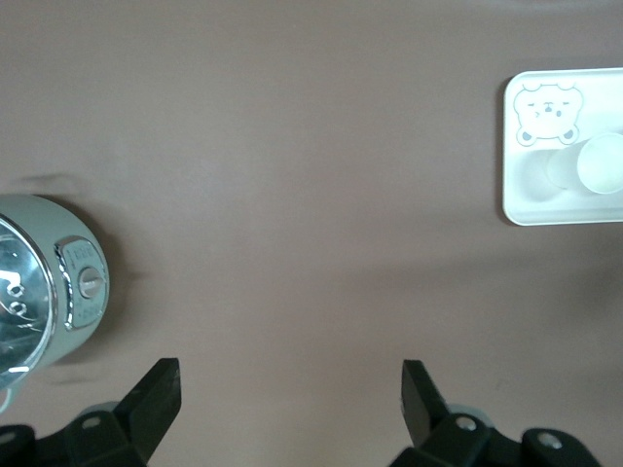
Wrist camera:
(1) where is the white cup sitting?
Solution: on the bear tray
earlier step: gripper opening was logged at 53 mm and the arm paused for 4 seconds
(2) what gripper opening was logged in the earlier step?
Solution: 53 mm
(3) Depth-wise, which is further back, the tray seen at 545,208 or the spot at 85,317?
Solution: the tray seen at 545,208
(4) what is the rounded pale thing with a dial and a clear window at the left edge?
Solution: it looks like a small toy appliance with a knob, maybe a toy washer or oven.
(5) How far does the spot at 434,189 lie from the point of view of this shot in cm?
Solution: 56.3 centimetres
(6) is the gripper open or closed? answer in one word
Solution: open
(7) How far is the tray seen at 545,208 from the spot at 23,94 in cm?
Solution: 78.9 centimetres
